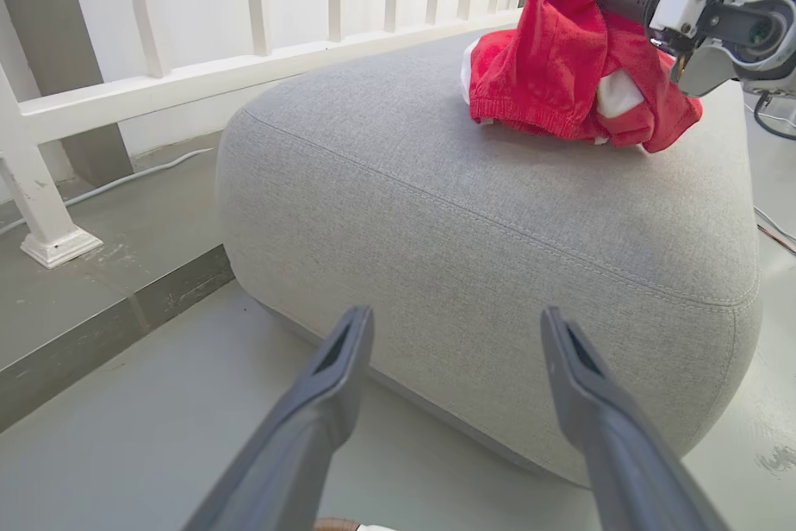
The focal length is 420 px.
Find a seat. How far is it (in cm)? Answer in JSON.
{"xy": [494, 259], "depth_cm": 32.0}
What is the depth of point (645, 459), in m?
0.07
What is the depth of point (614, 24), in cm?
29.3
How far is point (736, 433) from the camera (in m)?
0.61
